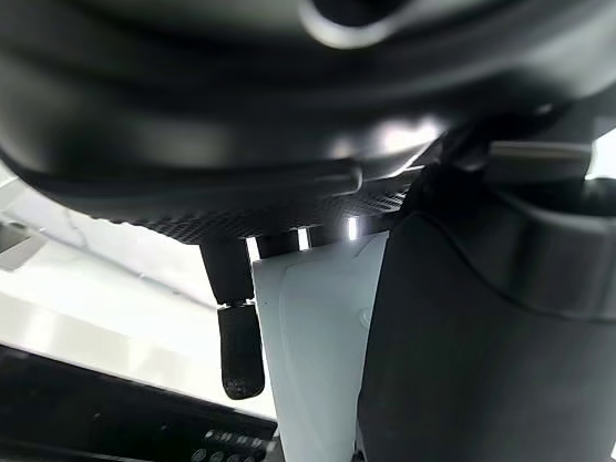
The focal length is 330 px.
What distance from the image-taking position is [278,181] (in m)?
0.06

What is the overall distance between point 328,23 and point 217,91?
18 mm

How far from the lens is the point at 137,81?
1.95 inches

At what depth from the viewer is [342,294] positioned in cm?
10.7

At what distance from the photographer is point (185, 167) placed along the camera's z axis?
0.194 ft

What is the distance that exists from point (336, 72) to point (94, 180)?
1.82 inches

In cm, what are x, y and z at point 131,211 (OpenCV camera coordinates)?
(-3.5, -0.4, 6.7)

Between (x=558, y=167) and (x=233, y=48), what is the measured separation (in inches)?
1.94

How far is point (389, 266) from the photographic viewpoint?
0.07 m

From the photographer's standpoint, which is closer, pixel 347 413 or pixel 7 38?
pixel 7 38

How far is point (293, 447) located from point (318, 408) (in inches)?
0.52

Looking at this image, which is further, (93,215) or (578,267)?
(93,215)

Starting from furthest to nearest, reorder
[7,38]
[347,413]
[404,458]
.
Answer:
[347,413], [404,458], [7,38]

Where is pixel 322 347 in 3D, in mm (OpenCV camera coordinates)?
(5, 36, 102)

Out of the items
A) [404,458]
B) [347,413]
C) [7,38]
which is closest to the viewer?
[7,38]

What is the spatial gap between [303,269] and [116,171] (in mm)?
65

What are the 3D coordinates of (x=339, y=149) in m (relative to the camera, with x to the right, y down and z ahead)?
(0.005, -0.014, 0.057)

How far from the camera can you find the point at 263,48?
4.6 centimetres

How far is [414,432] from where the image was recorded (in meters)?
0.07

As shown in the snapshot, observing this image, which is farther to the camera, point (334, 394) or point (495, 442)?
point (334, 394)

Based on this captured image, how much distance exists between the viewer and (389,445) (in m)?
0.07

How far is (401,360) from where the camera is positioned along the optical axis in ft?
0.22
